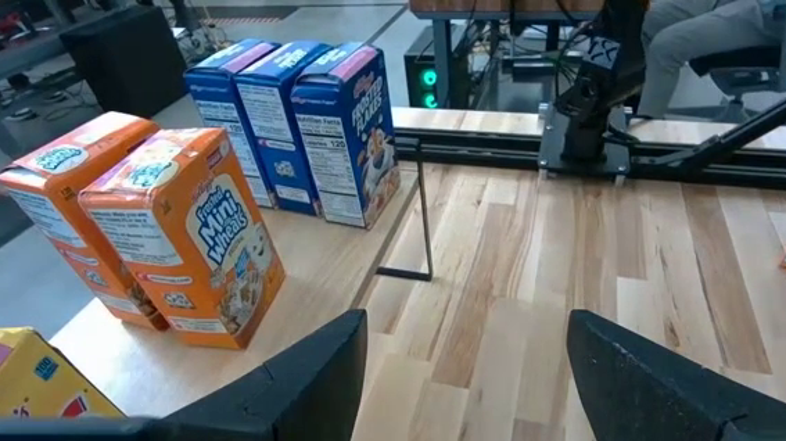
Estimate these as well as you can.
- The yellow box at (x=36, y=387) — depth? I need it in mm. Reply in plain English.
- The distance from the camera to the yellow box at (x=36, y=387) is 153 millimeters.
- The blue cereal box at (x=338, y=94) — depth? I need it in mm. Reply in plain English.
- The picture puts the blue cereal box at (x=338, y=94) at a depth of 292 millimeters.
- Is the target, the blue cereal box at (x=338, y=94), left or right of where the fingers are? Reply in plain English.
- The lateral correction needed for the blue cereal box at (x=338, y=94) is to the left.
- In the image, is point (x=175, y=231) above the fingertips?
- Yes.
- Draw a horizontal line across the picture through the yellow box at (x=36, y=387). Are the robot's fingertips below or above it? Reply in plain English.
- The robot's fingertips appear above the yellow box at (x=36, y=387) in the picture.
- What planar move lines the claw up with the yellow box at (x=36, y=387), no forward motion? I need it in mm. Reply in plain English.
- To aim the arm at the yellow box at (x=36, y=387), jog it 147 millimeters left and 41 millimeters down.
